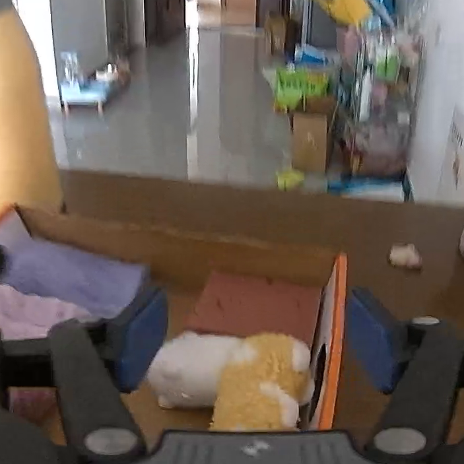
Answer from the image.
the yellow plush camera depth (m): 0.29
width of the box at (313,117) in scene (m): 0.18
